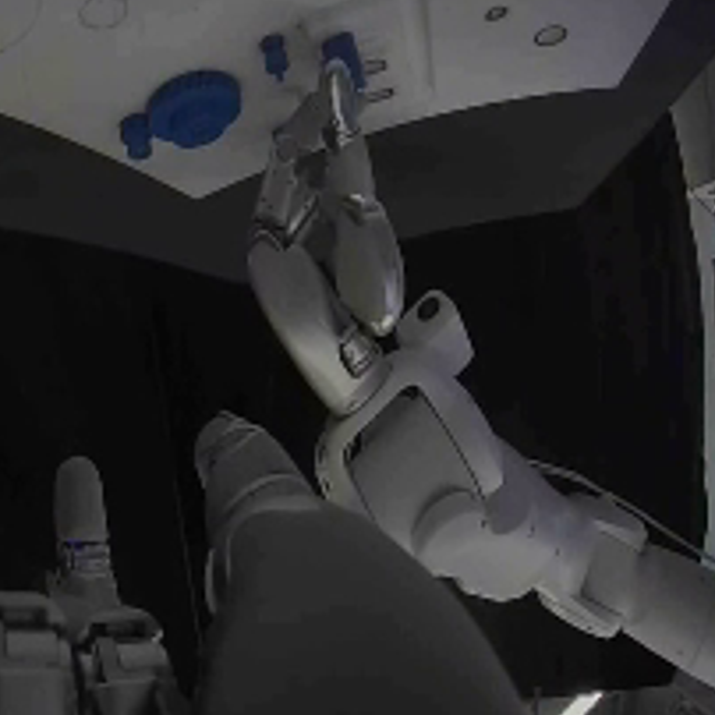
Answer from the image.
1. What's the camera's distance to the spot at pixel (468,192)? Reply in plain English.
I'd say 672 mm.
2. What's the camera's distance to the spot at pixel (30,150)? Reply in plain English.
I'd say 275 mm.
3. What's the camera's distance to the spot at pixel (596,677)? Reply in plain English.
I'd say 1279 mm.
